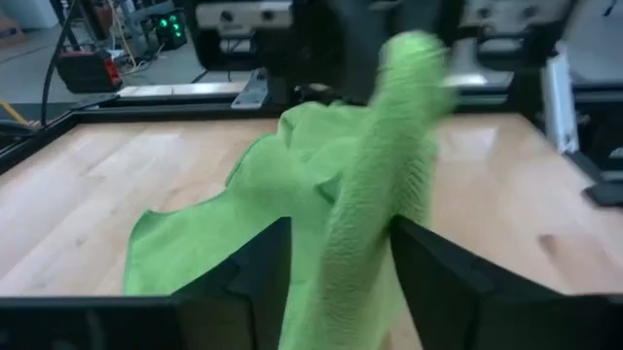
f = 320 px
### Robot self-check: advance 14 in in gripper direction; still short of the green towel at (x=321, y=185)? (yes/no)
No

